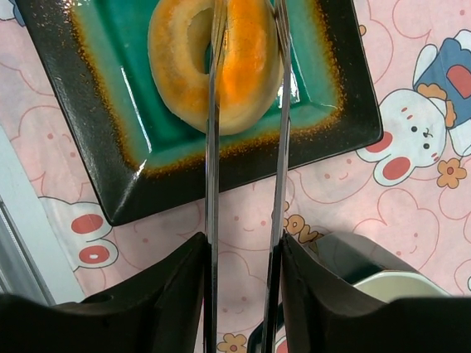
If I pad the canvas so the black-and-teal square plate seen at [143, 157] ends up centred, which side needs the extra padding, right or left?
left
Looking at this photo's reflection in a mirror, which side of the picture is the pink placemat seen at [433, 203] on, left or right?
left
